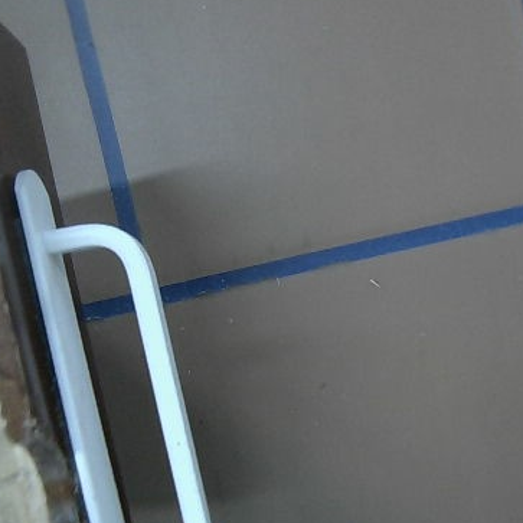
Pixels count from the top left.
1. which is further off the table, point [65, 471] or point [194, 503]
point [65, 471]
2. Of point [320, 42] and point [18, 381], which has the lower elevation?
point [320, 42]
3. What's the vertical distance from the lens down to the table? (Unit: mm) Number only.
365
